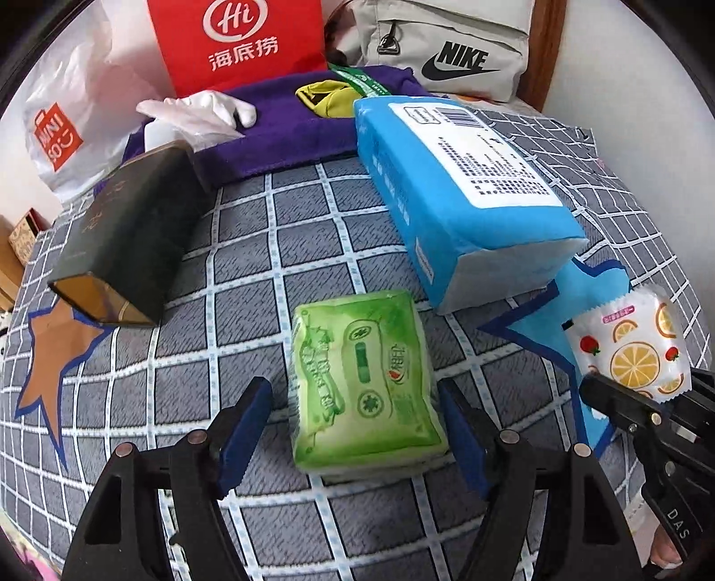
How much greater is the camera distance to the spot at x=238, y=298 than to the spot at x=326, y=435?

About 56 millimeters further away.

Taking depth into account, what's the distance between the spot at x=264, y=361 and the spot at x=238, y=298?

The distance is about 41 millimeters.

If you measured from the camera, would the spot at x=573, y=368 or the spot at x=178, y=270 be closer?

The spot at x=573, y=368, I think.

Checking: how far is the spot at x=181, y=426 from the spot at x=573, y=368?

My estimate is 218 millimeters.

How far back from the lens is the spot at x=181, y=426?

The camera is 111 millimeters from the spot at x=181, y=426.

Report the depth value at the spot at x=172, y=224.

Approximately 143 millimeters.

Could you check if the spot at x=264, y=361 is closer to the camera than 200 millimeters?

Yes.

